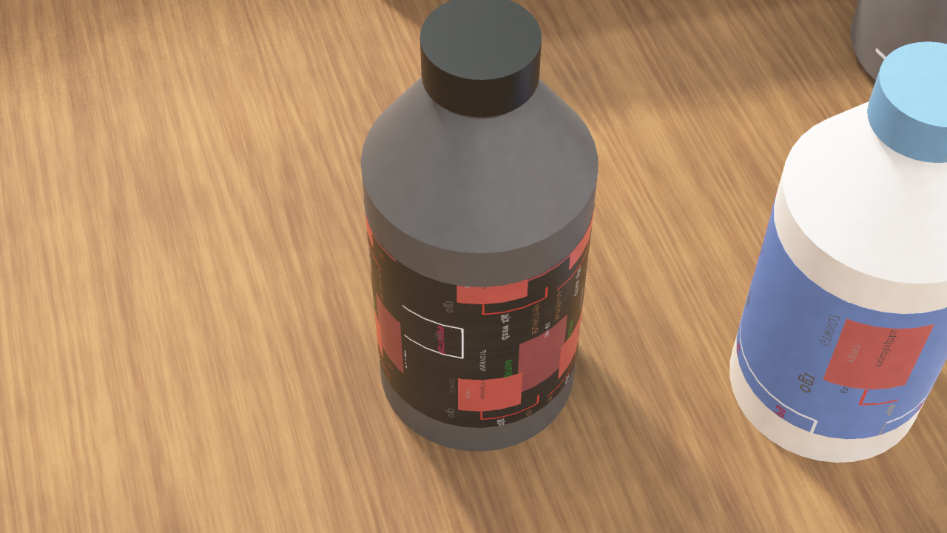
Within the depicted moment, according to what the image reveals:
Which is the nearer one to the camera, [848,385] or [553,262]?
[553,262]

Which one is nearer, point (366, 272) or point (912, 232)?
point (912, 232)

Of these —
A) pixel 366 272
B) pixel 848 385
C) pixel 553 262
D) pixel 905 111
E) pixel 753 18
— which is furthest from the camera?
pixel 753 18

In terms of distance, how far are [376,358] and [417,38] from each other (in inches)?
6.07

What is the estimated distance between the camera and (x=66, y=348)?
456 millimetres

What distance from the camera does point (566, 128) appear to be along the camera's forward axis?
0.357 meters

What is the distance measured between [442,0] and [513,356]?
0.218 metres

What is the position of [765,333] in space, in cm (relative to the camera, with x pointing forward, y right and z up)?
(40.7, 8.8, -2.0)

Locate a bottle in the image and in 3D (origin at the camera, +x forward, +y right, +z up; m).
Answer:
(479, 232), at (0.348, 0.001, 0.009)

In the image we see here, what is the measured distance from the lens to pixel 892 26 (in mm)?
503

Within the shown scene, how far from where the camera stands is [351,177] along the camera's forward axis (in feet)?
1.649

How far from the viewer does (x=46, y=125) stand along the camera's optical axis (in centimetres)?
51.8

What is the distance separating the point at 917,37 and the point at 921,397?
15.1cm

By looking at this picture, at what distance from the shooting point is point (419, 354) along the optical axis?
1.304 ft

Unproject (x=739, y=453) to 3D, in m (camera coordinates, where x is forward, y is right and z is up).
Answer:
(0.433, 0.085, -0.060)

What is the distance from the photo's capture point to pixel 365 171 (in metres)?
0.365

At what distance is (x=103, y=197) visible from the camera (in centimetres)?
49.6

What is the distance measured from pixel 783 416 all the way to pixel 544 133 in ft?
0.443
